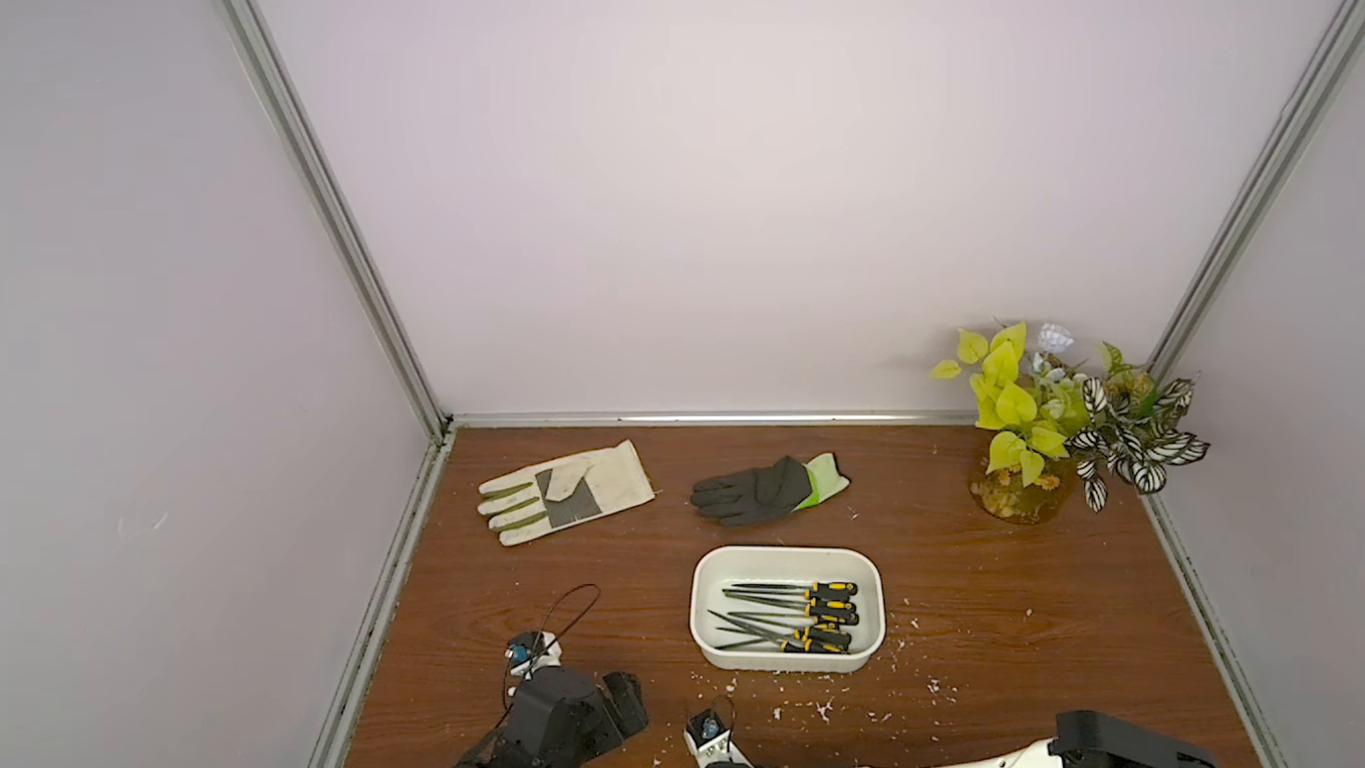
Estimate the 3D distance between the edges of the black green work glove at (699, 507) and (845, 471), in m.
0.242
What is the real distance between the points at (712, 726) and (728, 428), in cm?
62.0
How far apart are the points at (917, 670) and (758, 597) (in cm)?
23.3
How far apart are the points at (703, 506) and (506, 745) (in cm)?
54.0
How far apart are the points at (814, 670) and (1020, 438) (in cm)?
40.1
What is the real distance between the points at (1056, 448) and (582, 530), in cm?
67.4
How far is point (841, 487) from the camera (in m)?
1.133
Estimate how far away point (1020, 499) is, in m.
1.100
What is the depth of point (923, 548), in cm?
108.0
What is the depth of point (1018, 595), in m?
1.026
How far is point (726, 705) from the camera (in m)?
0.738
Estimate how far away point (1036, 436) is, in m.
0.928
